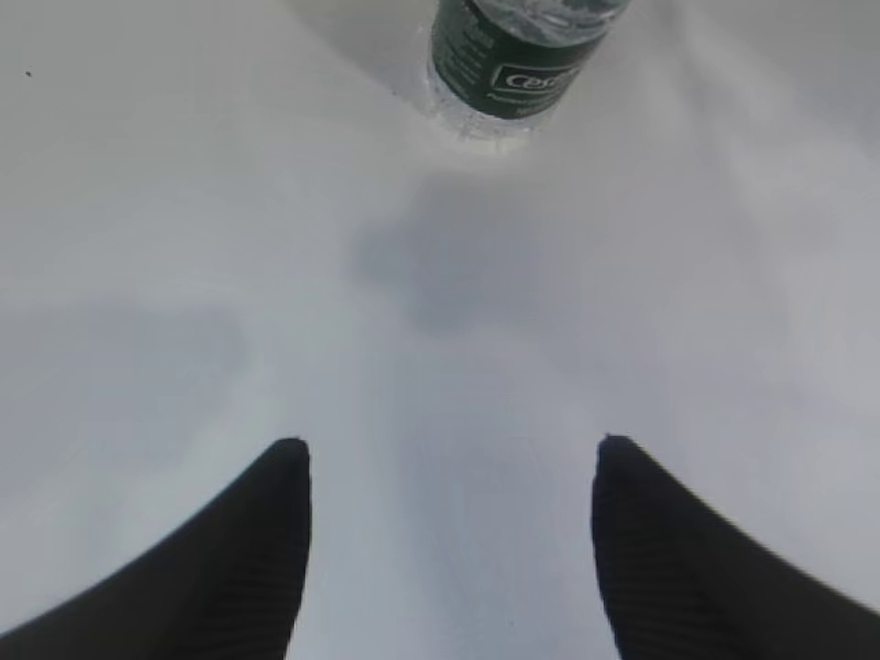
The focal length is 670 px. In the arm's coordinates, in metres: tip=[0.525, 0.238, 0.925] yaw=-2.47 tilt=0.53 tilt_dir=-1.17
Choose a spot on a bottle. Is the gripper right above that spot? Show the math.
Bottle: at (505, 58)
Spot straight below the gripper: (394, 445)
Gap right in the image ≈ 0.024 m
Gap up in the image ≈ 0.114 m
Image right, in the arm's axes = (cos(yaw), sin(yaw)) = (cos(-2.47), sin(-2.47)) = (-0.783, -0.622)
Image up, in the arm's axes = (-sin(yaw), cos(yaw)) = (0.622, -0.783)
Move = gap right × image right + gap up × image up = 0.024 × (-0.783, -0.622) + 0.114 × (0.622, -0.783) = (0.052, -0.104) m
Target = tip + move = (0.525, 0.238) + (0.052, -0.104) = (0.577, 0.134) m
Distance to move = √(0.052² + (-0.104)²) = 0.116 m
Lined up (within 0.02 m)? 0.116 ≥ 0.02, so no
